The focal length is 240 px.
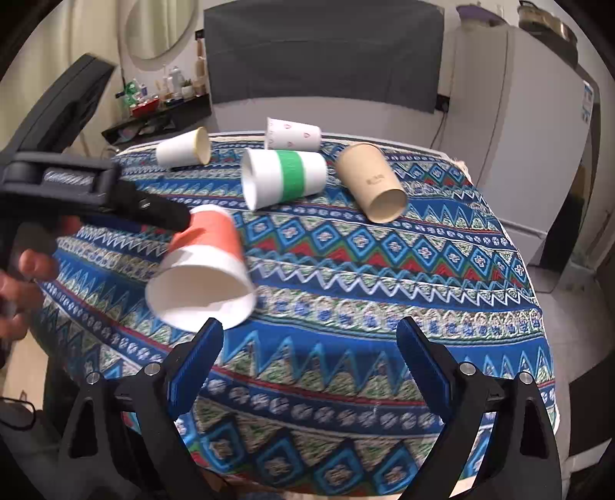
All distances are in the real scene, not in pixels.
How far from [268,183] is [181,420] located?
0.754 feet

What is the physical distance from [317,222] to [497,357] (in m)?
0.230

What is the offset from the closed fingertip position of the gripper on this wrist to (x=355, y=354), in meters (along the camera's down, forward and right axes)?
(0.034, 0.027, 0.033)

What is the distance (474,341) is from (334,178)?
28.0cm

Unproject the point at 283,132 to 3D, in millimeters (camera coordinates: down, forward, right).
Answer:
(-198, 343, -38)

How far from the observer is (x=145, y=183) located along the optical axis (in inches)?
13.99

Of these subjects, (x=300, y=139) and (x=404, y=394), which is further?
(x=300, y=139)

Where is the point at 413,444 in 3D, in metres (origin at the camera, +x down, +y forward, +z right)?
(0.122, 0.105, 0.069)

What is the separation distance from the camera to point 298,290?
195 mm

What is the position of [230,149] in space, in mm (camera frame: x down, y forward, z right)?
(-219, 434, -158)

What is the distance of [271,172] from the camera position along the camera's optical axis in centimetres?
23.7

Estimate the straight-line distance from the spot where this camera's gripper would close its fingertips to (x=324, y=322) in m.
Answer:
0.050

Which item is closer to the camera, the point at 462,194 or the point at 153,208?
the point at 153,208

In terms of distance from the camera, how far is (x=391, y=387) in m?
0.137

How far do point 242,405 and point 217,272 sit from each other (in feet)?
0.291

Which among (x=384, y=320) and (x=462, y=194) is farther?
(x=462, y=194)

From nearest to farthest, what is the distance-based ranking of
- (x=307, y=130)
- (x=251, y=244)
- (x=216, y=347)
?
(x=216, y=347) → (x=251, y=244) → (x=307, y=130)

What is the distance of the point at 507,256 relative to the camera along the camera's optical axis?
222 mm

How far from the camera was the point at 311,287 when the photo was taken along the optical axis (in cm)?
19.8

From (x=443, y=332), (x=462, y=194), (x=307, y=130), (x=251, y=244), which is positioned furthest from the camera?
(x=307, y=130)

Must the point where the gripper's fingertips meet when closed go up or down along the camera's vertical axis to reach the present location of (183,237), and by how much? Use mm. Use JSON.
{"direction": "up", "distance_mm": 50}

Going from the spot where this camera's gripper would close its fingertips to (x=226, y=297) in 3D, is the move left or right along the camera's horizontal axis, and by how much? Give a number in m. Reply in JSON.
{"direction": "left", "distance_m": 0.056}

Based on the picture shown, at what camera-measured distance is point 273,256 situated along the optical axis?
0.224 metres

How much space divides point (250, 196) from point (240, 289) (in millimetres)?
174

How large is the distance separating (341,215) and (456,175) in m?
0.245

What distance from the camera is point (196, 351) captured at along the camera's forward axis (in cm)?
8.1

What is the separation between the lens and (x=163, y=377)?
6.3 cm
